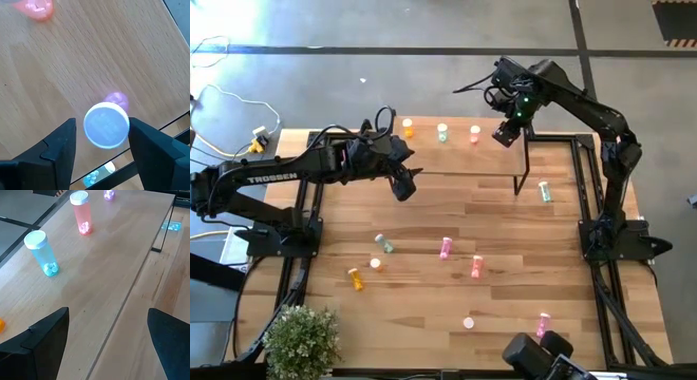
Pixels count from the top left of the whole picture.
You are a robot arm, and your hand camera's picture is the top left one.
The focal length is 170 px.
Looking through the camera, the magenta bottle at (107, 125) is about 9.4 centimetres away.
